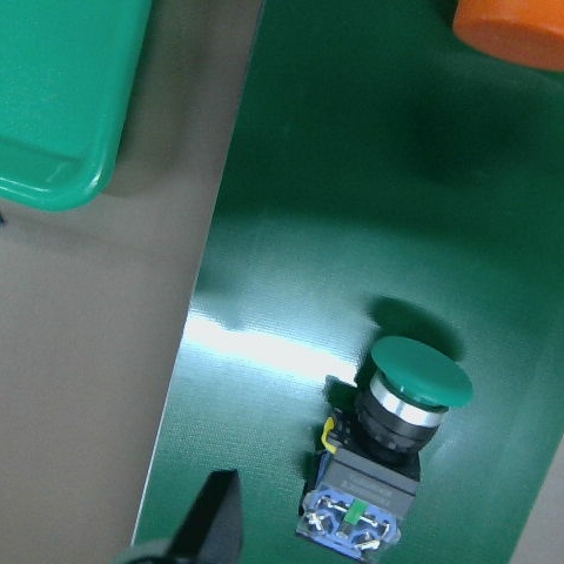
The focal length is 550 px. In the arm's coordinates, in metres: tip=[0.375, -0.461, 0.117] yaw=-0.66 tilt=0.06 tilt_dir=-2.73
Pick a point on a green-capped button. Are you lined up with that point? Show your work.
Green-capped button: pixel (421, 373)
Going straight down, the gripper lands at: (398, 441)
Offset right in the image ≈ 0.009 m
Offset up in the image ≈ 0.023 m
Image right, in the arm's axes = (cos(yaw), sin(yaw)) = (cos(-0.66), sin(-0.66)) = (0.790, -0.613)
Image up, in the arm's axes = (-sin(yaw), cos(yaw)) = (0.613, 0.790)
Move = offset right × image right + offset up × image up = 0.009 × (0.790, -0.613) + 0.023 × (0.613, 0.790) = (0.021, 0.013) m
New position = tip + move = (0.375, -0.461) + (0.021, 0.013) = (0.396, -0.448) m
Distance to move = √(0.021² + 0.013²) = 0.025 m
Lined up (within 0.02 m)? 0.025 ≥ 0.02, so no
